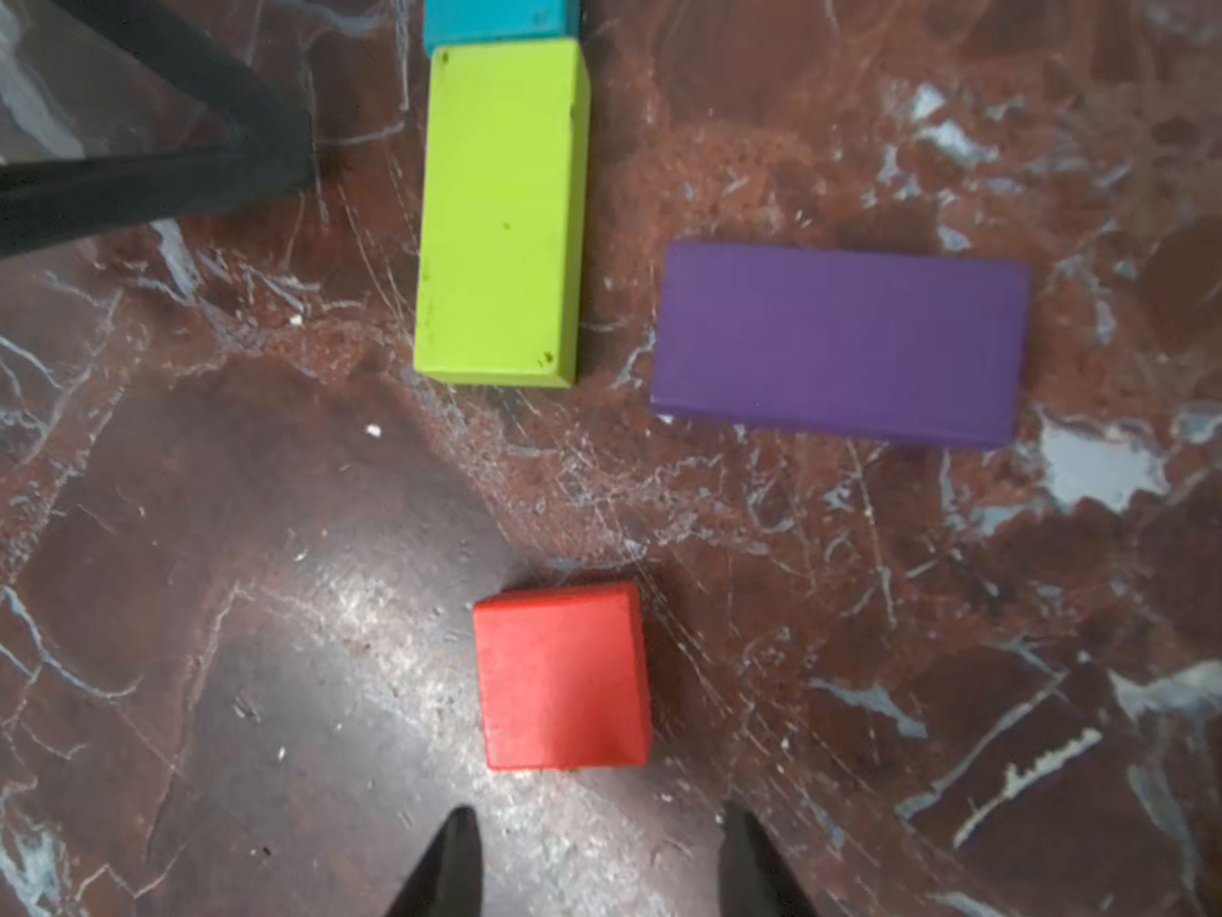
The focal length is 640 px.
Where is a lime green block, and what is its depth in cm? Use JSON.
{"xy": [512, 91], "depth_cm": 12.2}
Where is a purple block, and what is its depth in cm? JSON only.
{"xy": [854, 344], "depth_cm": 11.0}
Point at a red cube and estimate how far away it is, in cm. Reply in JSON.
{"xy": [563, 676], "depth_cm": 11.8}
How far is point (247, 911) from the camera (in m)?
0.146
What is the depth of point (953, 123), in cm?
12.2
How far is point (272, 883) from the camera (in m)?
0.145
